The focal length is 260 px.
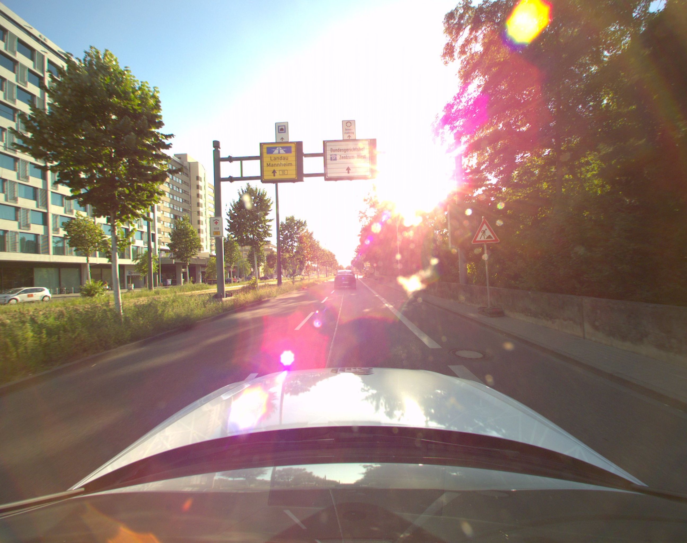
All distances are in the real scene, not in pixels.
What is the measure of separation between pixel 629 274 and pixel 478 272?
16.6 ft

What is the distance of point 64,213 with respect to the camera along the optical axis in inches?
1341

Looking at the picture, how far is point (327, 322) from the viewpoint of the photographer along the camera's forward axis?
7837 mm

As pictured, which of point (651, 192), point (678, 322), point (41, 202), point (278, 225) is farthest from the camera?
point (41, 202)

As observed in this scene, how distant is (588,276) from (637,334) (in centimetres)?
221

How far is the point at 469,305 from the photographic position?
9828 millimetres

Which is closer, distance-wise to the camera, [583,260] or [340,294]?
[583,260]

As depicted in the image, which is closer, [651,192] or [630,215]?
[651,192]

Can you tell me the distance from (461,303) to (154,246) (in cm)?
5768

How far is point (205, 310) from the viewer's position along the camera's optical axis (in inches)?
336

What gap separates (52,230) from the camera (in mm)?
32562

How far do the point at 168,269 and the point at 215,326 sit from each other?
218 feet

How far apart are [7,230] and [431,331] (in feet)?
150

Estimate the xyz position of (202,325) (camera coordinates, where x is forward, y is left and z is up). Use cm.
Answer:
(771, 437, -163)

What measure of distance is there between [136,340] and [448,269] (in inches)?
698

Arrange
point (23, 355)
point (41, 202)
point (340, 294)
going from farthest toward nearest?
point (41, 202) → point (340, 294) → point (23, 355)

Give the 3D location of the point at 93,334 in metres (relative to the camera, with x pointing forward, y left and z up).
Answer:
(4.75, 4.70, -1.18)

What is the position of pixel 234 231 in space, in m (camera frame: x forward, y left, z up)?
(15.50, 6.84, 2.31)

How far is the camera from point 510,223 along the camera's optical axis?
1259 cm

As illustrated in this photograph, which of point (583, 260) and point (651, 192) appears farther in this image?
point (583, 260)

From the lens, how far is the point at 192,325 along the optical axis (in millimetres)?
7099

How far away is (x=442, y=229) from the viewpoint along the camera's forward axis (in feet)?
48.6

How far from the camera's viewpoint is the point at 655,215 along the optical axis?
18.7 feet
